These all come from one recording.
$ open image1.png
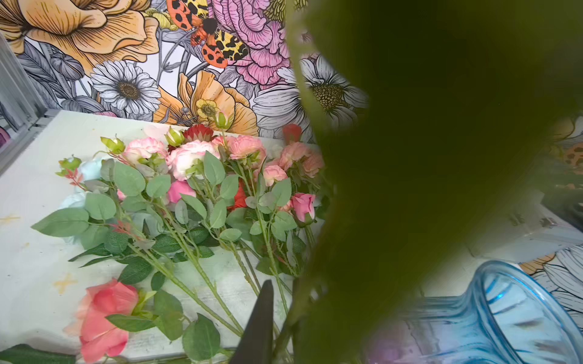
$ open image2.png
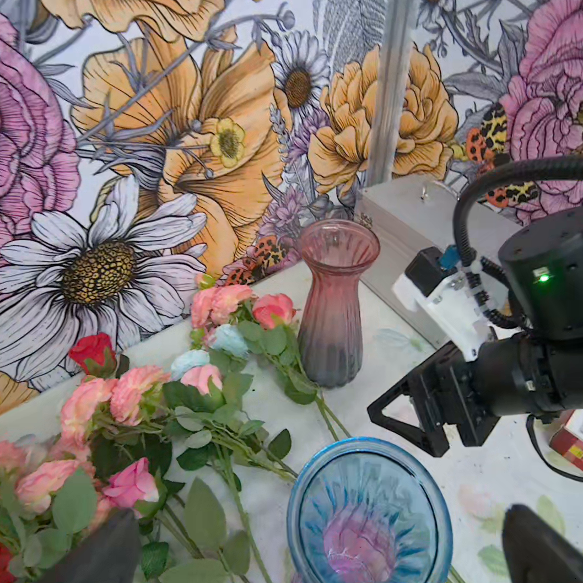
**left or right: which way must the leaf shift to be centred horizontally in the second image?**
Right.

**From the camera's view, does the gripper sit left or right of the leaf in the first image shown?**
Right.

